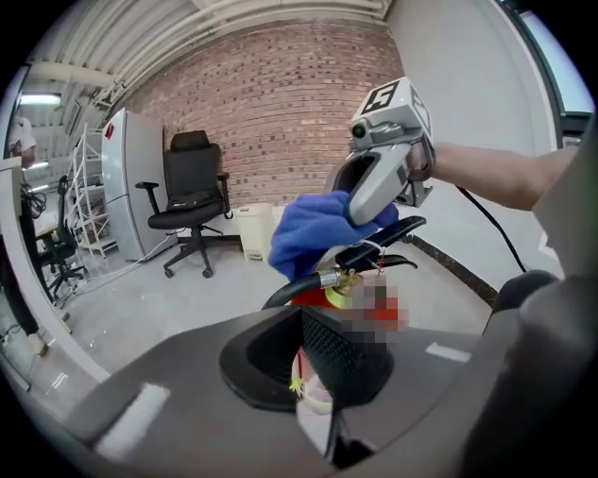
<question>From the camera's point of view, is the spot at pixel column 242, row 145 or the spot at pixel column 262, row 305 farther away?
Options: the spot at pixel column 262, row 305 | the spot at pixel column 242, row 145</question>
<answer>the spot at pixel column 242, row 145</answer>
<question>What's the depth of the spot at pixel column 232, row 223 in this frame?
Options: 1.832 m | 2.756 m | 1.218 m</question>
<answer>1.218 m</answer>
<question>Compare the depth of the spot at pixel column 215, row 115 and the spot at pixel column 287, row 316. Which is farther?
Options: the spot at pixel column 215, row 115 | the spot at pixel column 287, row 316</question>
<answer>the spot at pixel column 215, row 115</answer>
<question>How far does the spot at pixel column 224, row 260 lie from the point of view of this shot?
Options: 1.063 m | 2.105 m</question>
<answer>1.063 m</answer>
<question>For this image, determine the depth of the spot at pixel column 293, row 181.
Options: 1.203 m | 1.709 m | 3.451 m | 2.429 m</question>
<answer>1.203 m</answer>
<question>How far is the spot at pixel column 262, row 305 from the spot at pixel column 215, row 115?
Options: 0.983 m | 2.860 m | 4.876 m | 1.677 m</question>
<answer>1.677 m</answer>
